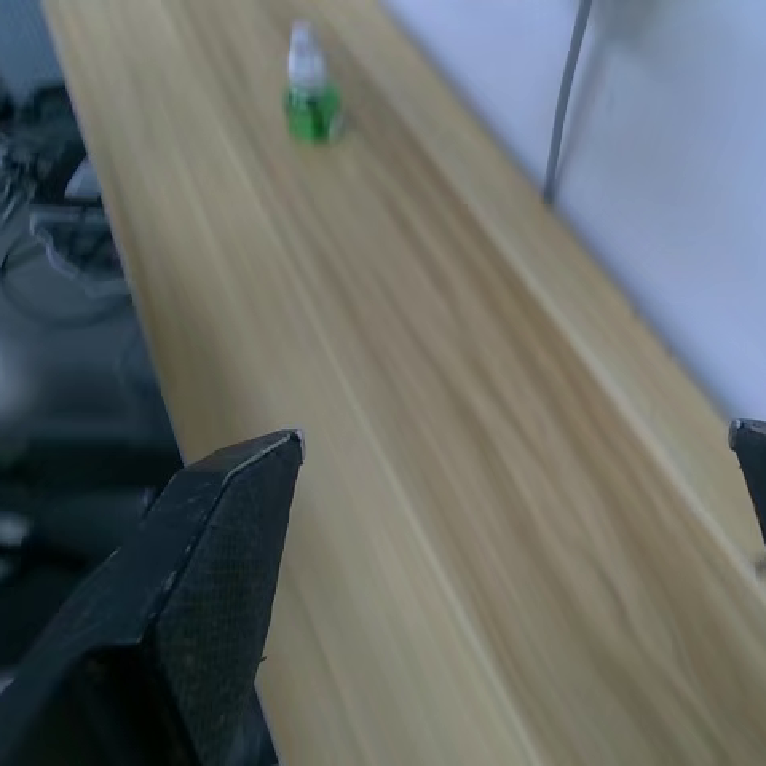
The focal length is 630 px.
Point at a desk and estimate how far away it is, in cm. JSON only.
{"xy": [484, 527], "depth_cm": 35.9}
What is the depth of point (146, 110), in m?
0.549
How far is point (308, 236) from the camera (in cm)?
47.8
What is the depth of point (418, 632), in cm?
32.3
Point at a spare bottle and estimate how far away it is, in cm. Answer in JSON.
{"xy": [310, 98], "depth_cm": 50.5}
